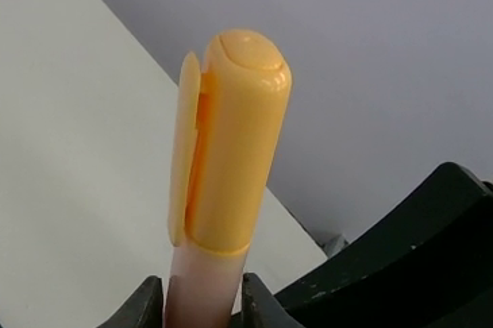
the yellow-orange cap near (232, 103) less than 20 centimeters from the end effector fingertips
yes
